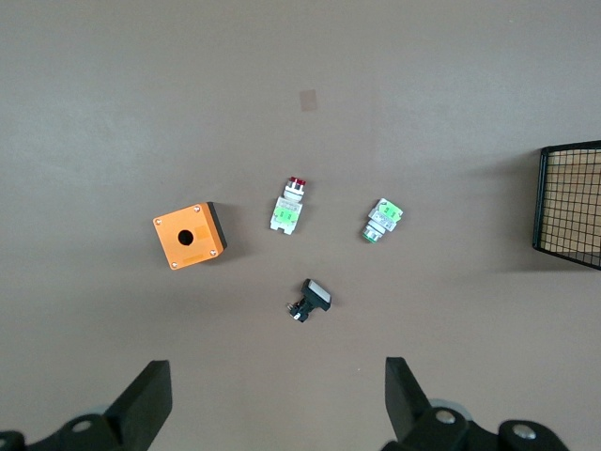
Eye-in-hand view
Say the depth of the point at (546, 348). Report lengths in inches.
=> ~23.8 inches
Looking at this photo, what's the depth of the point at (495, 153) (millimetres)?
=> ~552 millimetres
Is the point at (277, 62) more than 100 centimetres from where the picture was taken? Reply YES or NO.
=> NO
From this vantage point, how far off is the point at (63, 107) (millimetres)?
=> ~541 millimetres
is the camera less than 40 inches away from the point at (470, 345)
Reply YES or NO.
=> YES
